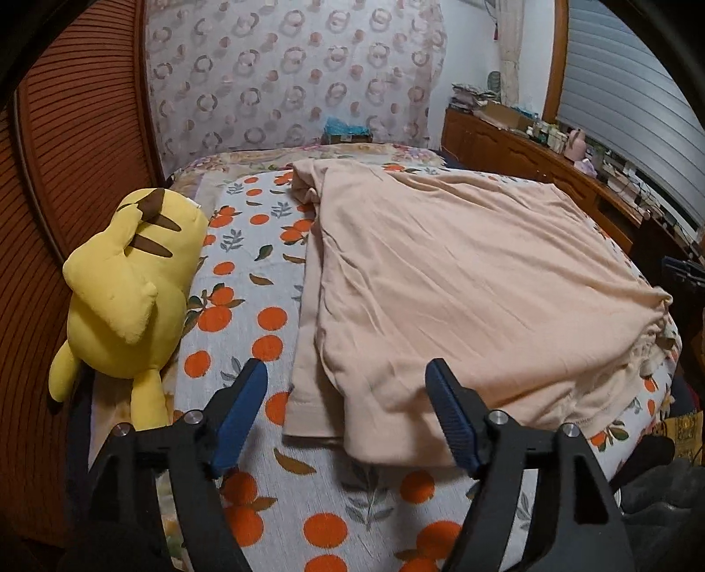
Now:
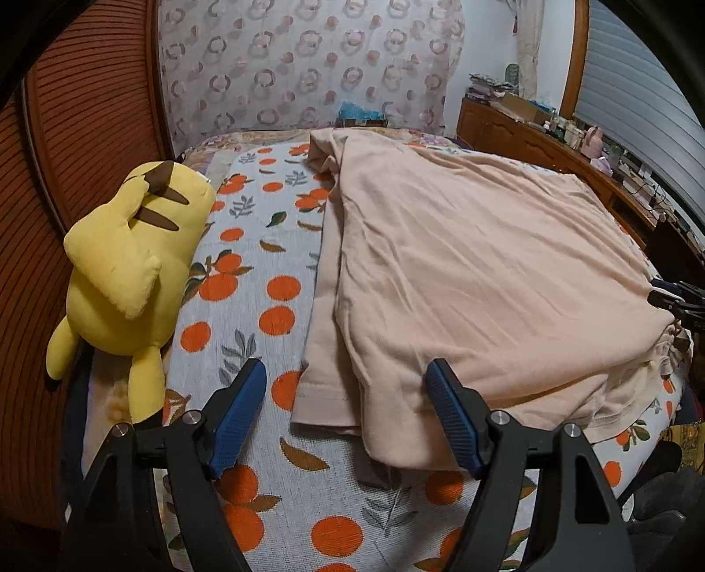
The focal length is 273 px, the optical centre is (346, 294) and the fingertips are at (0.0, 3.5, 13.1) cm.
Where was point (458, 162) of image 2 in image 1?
[434, 184]
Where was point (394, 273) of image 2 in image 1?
[367, 302]
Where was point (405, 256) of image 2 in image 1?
[377, 285]
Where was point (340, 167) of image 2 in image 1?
[320, 199]
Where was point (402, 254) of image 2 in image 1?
[374, 283]
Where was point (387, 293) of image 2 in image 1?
[361, 320]
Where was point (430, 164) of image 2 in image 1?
[407, 189]
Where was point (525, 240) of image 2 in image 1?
[497, 258]
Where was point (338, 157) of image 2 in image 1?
[319, 189]
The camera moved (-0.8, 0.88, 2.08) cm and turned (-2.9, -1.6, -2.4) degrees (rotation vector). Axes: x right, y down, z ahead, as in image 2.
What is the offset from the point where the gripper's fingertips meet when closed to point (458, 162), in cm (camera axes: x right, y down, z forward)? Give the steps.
Match in image 1: (434, 184)
Lens distortion: too large to triangulate
Depth by eye ≈ 26.7 cm
Right of the camera ≈ 12.8 cm
Down from the camera ≈ -15.2 cm
From the fingertips = (right, down, depth) - fingertips = (12.8, -15.2, 26.7) - (0.0, 3.5, 13.1) = (12.8, -18.7, 13.6) cm
Between the fingers? no
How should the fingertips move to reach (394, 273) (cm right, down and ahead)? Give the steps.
Match in image 1: (367, 302)
Lens distortion: small
Without the rotation = (367, 302) rotated by (2.9, 1.6, 2.4) degrees = (375, 289)
Parallax in x = 375 - 394 = -19 px
Pixels from centre = 375 - 346 = 29 px
Depth = (focal length × move right - pixels from centre × move ahead) / parallax = (273 × (-0.8) - 29 × 2.08) / (-19) = (-218.4 - 60.32) / (-19) = -278.72 / (-19) = 14.7 cm
Right of the camera = (x - centre x) × depth / focal length = (394 - 346) × 14.7 / 273 = 2.6 cm
Down from the camera = (y - centre y) × depth / focal length = (273 - 294) × 14.7 / 273 = -1.1 cm
From the fingertips = (right, down, depth) - fingertips = (2.6, -1.1, 14.7) - (0.0, 3.5, 13.1) = (2.6, -4.6, 1.6) cm
Between the fingers? no
